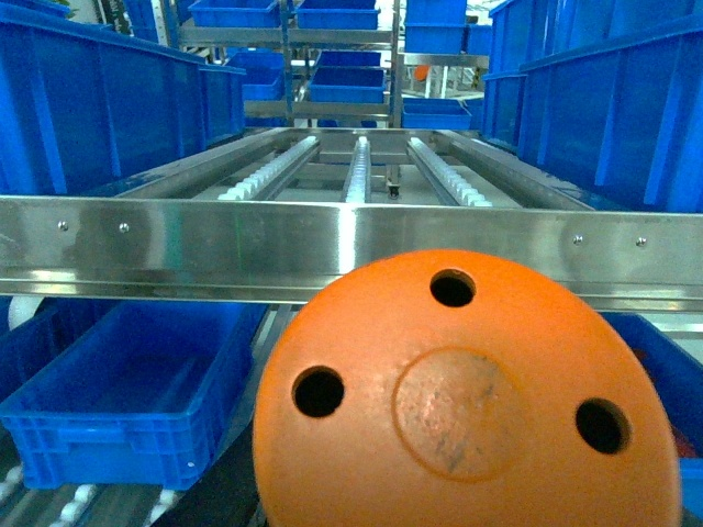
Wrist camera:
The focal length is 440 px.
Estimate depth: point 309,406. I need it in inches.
The camera is 2.9 inches from point 309,406.
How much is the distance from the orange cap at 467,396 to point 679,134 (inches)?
I'd say 16.8 inches.
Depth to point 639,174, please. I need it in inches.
About 16.8 inches.
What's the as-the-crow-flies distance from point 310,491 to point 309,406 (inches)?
It comes to 0.6 inches.
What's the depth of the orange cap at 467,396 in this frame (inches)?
I'd say 2.6 inches.
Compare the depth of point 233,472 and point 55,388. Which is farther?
Point 55,388.
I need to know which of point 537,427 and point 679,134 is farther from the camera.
Point 679,134.
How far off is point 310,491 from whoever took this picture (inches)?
The camera is 2.5 inches from point 310,491.
